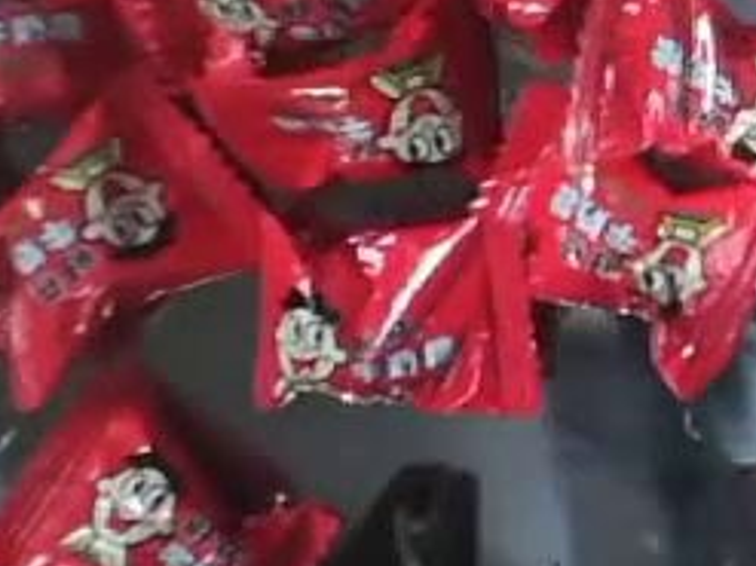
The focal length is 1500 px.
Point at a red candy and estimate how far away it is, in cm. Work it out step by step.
Location: (408, 313)
Edge pixels: (261, 312), (527, 312)
Span in the image = 527 - 261 = 266 px
True span ≈ 3.6 cm
Distance from the camera = focal length · true span / span in the image = 1500 · 3.6 / 266 = 20.3 cm
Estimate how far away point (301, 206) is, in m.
0.208
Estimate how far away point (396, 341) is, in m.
0.193
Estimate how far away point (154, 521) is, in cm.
19.9
